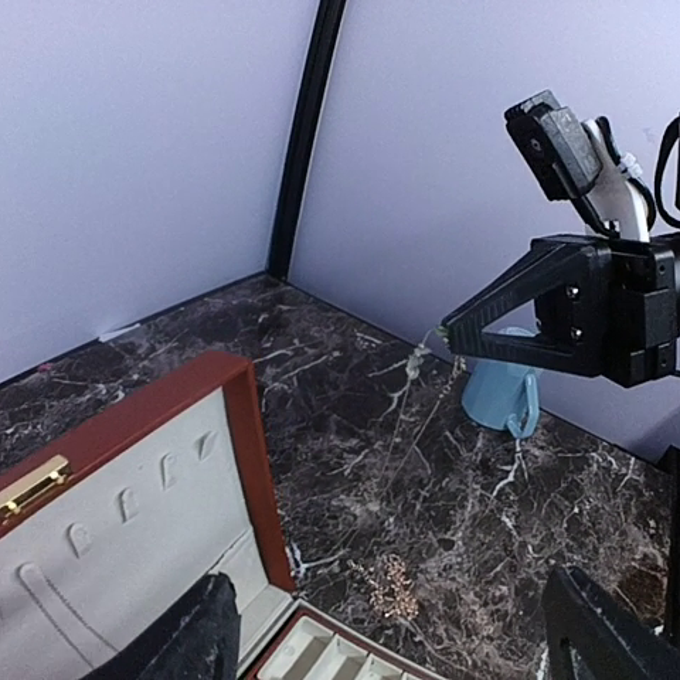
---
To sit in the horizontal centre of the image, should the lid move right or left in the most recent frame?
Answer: right
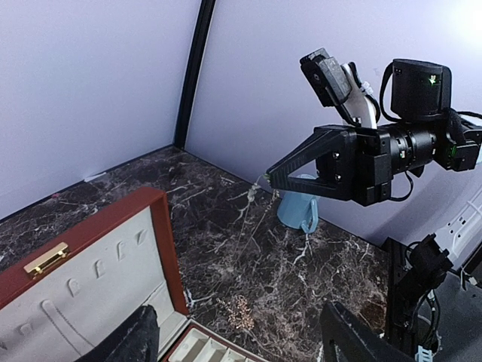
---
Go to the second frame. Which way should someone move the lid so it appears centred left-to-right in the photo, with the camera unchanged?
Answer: right
